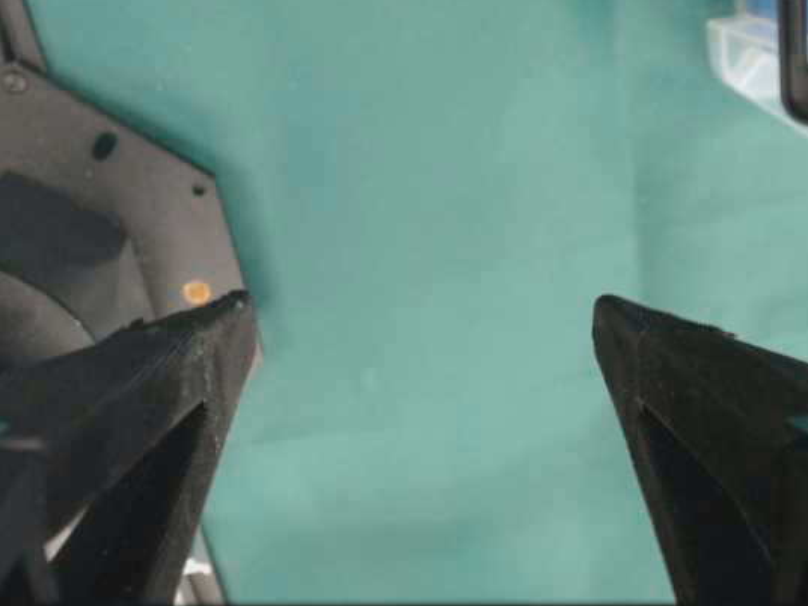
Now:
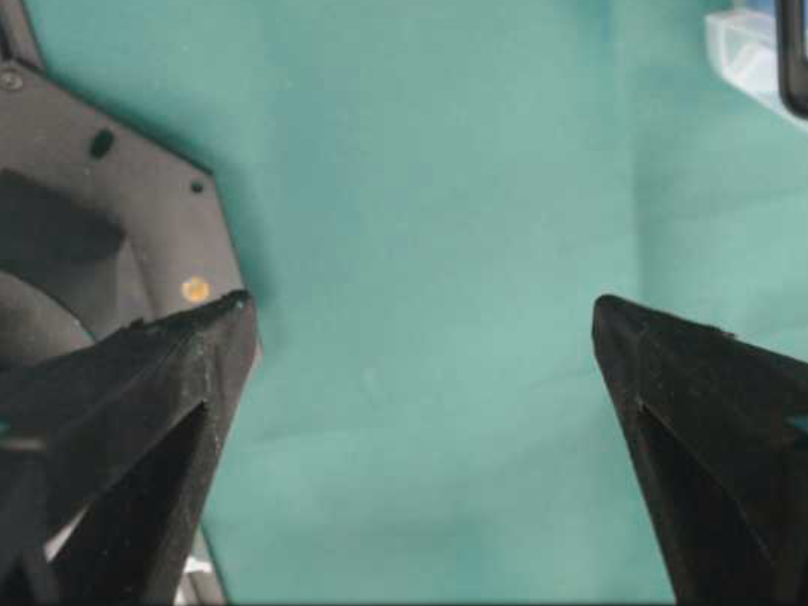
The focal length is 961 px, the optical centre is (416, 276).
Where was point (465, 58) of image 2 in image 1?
[466, 60]
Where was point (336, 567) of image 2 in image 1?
[336, 568]
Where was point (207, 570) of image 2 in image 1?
[206, 571]
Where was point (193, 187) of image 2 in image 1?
[195, 189]
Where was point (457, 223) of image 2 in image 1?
[458, 226]
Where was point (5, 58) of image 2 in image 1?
[8, 59]
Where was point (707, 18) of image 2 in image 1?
[708, 23]
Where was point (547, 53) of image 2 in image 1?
[549, 56]
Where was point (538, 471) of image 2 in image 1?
[538, 473]
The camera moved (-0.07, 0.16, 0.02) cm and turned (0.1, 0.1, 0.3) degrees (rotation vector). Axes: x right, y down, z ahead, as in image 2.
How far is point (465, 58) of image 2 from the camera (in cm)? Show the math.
Match in image 1: (466, 60)
Lens distortion: small
With the camera's turn undone = (466, 60) rotated by (-0.1, -0.1, -0.3) degrees = (463, 62)
Shift in y = 62 - 58 = 4 px, too small to triangulate
Estimated depth ≈ 40.2 cm
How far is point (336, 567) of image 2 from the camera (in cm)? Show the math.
Match in image 1: (336, 568)
Lens distortion: small
With the camera's turn undone = (336, 568) rotated by (-0.1, -0.1, -0.3) degrees = (336, 570)
Shift in y = 570 - 567 = 3 px, too small to triangulate
Estimated depth ≈ 50.8 cm
